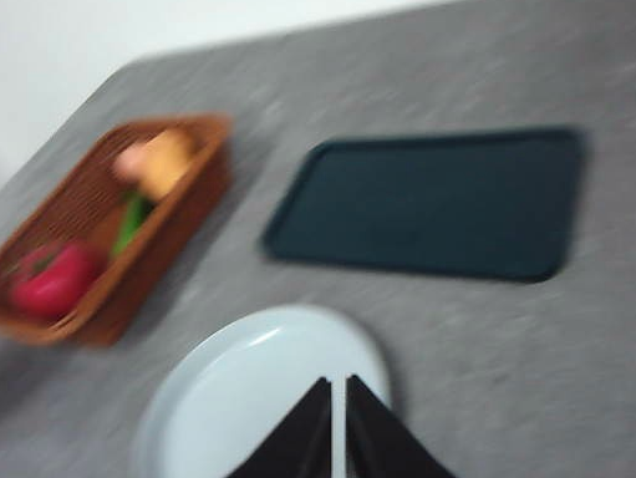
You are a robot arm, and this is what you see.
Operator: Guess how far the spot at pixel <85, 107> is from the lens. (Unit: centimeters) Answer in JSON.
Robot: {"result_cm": 95.2}
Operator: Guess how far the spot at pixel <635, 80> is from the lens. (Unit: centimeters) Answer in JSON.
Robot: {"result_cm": 47.6}
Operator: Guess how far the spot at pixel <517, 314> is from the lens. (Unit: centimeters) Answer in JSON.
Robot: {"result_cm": 37.1}
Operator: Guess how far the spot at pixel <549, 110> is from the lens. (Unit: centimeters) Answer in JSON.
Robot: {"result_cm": 49.4}
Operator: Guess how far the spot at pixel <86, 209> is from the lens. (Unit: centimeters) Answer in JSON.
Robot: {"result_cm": 63.3}
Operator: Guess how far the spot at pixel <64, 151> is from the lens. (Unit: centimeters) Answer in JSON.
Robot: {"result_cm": 86.2}
